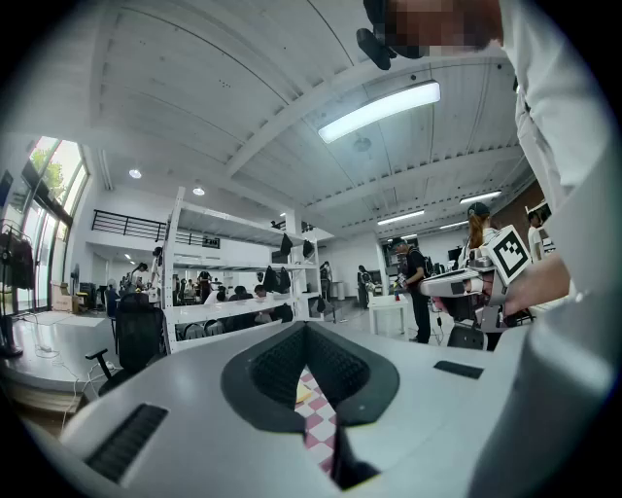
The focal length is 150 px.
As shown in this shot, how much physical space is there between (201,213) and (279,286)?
1.012m

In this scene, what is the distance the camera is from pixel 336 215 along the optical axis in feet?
12.271

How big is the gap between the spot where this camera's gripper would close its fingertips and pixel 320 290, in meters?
2.155

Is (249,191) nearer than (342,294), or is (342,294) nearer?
(249,191)

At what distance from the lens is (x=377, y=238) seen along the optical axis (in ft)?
16.591

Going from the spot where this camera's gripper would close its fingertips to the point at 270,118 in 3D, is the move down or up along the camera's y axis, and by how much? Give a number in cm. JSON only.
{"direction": "up", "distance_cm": 136.7}

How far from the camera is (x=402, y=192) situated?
2.703m

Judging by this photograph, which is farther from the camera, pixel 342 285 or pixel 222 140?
pixel 342 285

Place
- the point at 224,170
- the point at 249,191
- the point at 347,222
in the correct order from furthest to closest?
1. the point at 347,222
2. the point at 249,191
3. the point at 224,170

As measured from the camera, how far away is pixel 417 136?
1.353m

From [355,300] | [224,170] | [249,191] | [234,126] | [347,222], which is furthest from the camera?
[355,300]

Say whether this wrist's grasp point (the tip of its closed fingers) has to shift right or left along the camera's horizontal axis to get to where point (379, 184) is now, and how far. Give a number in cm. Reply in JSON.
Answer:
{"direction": "right", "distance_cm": 127.9}

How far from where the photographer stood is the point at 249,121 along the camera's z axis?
3.741 feet

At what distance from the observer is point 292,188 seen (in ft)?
8.006

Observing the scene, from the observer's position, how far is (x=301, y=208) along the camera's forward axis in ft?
9.734

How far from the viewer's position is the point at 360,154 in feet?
5.734

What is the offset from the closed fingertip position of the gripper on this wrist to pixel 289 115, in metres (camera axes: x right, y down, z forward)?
(-0.172, -1.297, 0.963)

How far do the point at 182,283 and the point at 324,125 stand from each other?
4549 mm

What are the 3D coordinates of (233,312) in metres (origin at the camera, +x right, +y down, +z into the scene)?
(-0.597, 0.523, 1.069)

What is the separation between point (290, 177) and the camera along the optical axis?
2.159 metres

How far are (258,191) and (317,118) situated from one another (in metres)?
1.305

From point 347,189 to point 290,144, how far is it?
4.673 feet

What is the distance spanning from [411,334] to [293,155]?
3291 millimetres

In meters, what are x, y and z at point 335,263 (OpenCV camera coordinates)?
(1.042, 0.513, 5.177)

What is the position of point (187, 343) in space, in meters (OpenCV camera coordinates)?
(-1.136, 0.904, 1.007)

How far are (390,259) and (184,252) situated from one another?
7808 mm

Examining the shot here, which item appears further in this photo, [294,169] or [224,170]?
[294,169]
